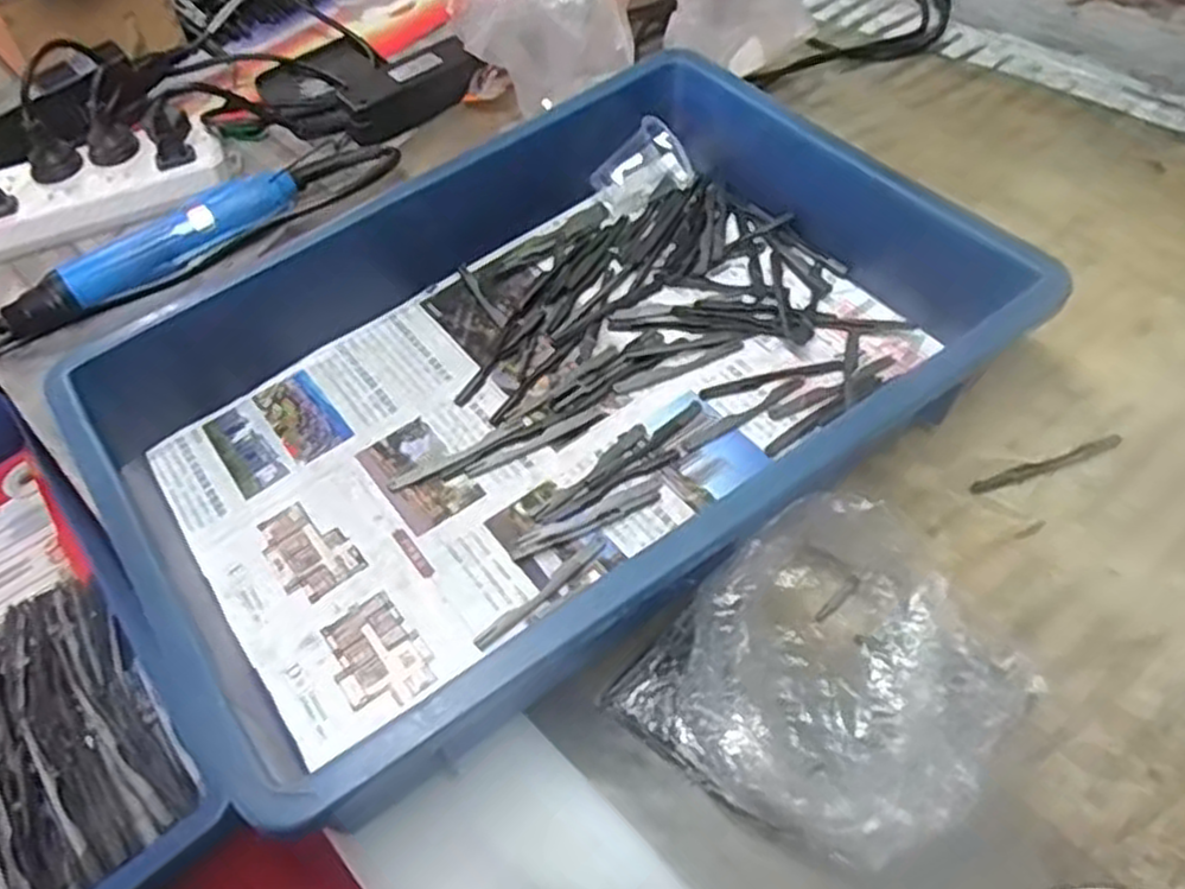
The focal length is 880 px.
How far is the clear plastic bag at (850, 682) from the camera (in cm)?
36.6
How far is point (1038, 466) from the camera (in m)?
0.444
